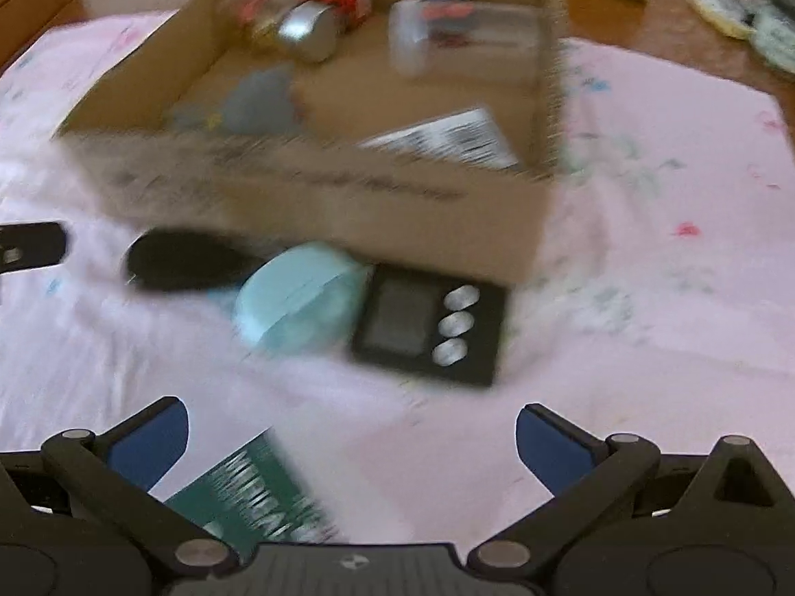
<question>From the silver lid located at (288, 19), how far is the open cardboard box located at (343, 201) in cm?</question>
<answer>The distance of the silver lid located at (288, 19) from the open cardboard box located at (343, 201) is about 17.4 centimeters.</answer>
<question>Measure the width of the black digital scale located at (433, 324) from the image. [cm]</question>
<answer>The black digital scale located at (433, 324) is approximately 6.7 centimeters in width.</answer>
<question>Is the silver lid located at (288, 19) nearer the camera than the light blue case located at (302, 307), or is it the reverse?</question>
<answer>Between the silver lid located at (288, 19) and the light blue case located at (302, 307), the lens is nearest to the light blue case.</answer>
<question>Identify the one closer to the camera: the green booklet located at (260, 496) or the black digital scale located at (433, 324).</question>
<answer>From the camera's viewpoint, the closer of the green booklet located at (260, 496) and the black digital scale located at (433, 324) is the green booklet.</answer>
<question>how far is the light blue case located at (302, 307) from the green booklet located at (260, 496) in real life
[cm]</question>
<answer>distance from the green booklet located at (260, 496) to the light blue case located at (302, 307) is roughly 8.8 centimeters</answer>
